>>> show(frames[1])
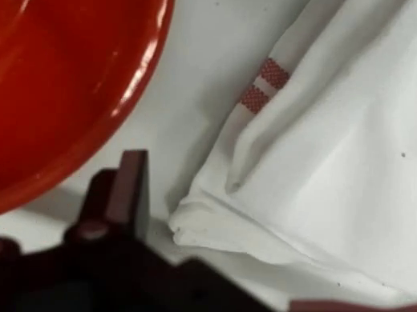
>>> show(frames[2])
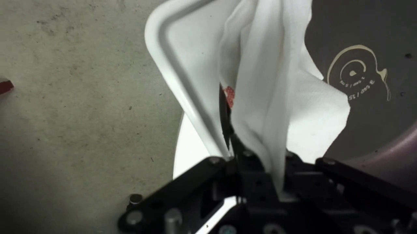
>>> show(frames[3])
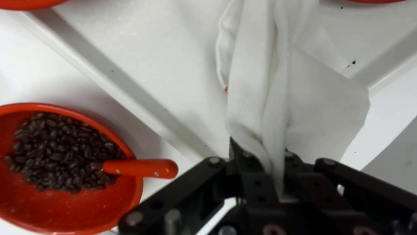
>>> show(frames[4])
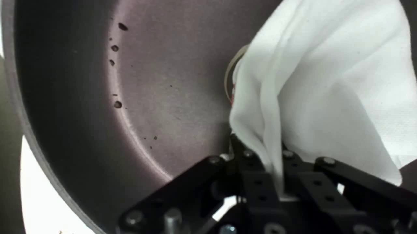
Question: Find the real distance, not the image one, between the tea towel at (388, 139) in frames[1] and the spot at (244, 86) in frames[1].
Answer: 67 millimetres

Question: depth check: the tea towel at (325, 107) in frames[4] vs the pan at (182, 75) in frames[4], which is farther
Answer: the pan

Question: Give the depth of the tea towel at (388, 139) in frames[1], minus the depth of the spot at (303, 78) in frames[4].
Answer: 93 millimetres

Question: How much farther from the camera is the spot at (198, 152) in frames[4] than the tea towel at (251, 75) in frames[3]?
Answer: 64 millimetres

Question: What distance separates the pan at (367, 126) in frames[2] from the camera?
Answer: 290 millimetres

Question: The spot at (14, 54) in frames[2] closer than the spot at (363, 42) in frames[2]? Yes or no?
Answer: no

